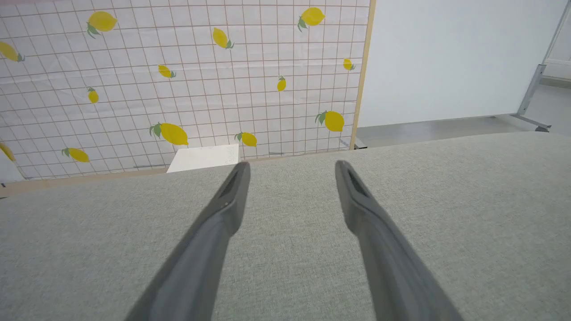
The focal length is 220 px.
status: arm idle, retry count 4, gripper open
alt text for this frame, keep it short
Gripper over a grey surface, fruit-patterned panel behind
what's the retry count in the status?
The retry count is 4.
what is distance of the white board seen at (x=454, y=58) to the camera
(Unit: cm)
99.9 cm.
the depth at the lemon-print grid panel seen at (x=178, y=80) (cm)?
66.7 cm.
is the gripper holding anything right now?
No, there's nothing between the fingers.
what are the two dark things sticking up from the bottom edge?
They look like the gripper's two fingers.
